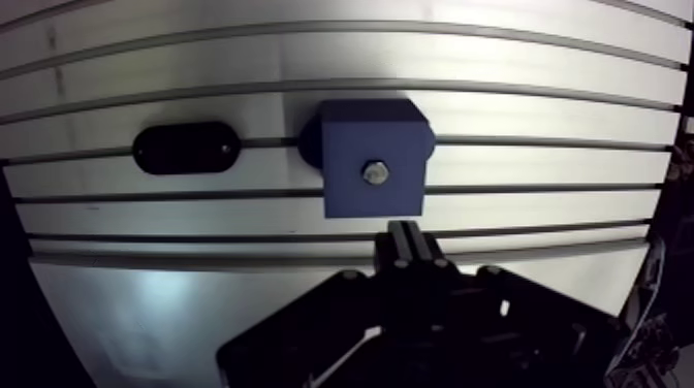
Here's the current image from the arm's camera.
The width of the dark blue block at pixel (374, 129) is 7 cm.
